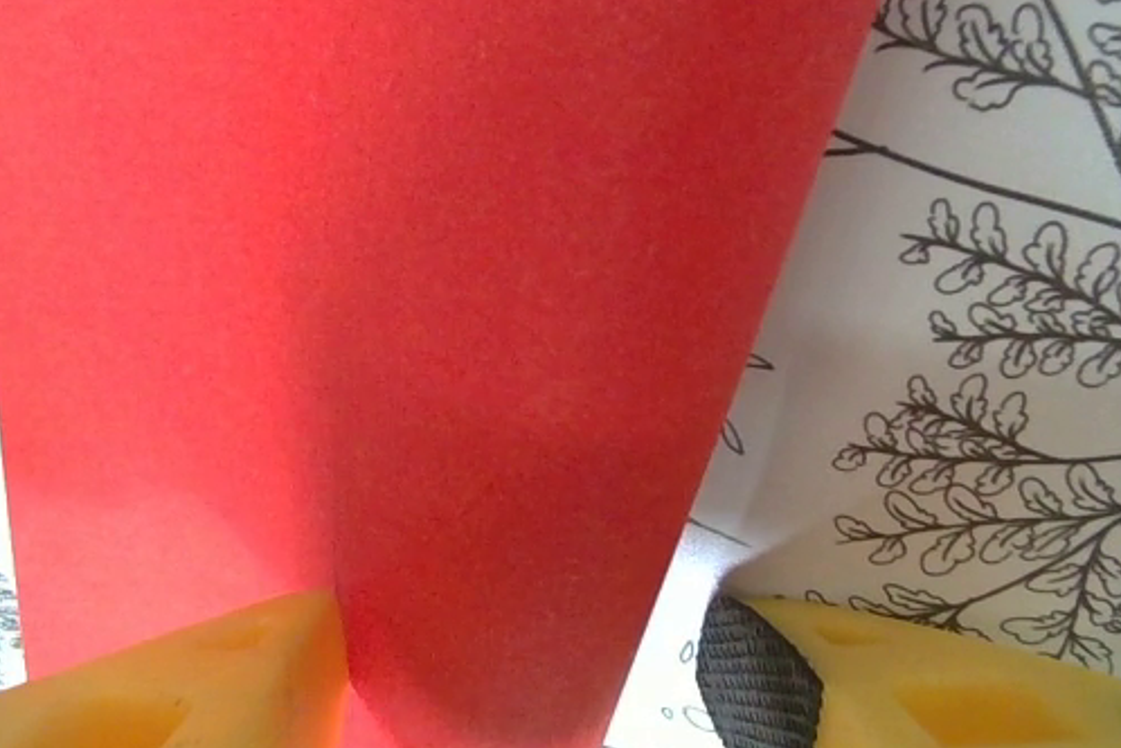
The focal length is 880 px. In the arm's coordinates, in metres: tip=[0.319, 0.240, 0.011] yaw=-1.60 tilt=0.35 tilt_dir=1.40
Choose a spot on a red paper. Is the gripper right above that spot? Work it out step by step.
Red paper: pixel (406, 84)
Going straight down, the gripper lands at: (546, 627)
Offset right in the picture ≈ -0.010 m
Offset up in the picture ≈ 0.057 m
Picture right, in the arm's axes = (cos(yaw), sin(yaw)) = (cos(-1.60), sin(-1.60)) = (-0.029, -1.000)
Picture up, in the arm's axes = (-sin(yaw), cos(yaw)) = (1.000, -0.029)
Move = offset right × picture right + offset up × picture up = -0.010 × (-0.029, -1.000) + 0.057 × (1.000, -0.029) = (0.057, 0.008) m
Goal = tip + move = (0.319, 0.240) + (0.057, 0.008) = (0.376, 0.248) m
Length of the move = √(0.057² + 0.008²) = 0.058 m
Lined up (within 0.02 m)? 0.058 ≥ 0.02, so no
